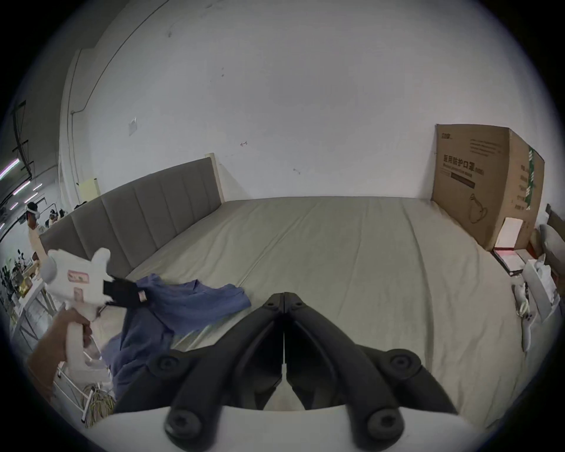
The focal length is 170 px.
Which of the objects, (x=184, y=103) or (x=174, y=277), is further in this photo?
(x=184, y=103)

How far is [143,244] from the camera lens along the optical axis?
1.927 feet

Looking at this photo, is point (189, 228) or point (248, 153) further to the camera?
point (248, 153)

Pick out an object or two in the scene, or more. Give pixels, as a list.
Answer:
- large cardboard box [483, 184]

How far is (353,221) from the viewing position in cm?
66.2

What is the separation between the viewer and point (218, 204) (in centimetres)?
112.2

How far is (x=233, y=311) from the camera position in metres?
0.344

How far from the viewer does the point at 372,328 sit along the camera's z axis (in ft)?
0.854

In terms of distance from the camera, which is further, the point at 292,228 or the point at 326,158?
the point at 326,158

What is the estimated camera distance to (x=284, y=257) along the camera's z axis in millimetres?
515

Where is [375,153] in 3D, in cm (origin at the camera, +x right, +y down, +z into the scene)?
(53.3, -41.8, 80.6)

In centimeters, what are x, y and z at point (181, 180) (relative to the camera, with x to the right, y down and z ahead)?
(-56.2, -25.2, 79.7)

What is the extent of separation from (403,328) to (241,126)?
1.207m

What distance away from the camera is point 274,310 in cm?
8.7

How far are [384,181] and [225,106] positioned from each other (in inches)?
44.16

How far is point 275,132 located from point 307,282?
2.849 ft

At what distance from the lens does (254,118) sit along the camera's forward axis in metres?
0.889

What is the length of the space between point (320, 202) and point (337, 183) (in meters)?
0.188
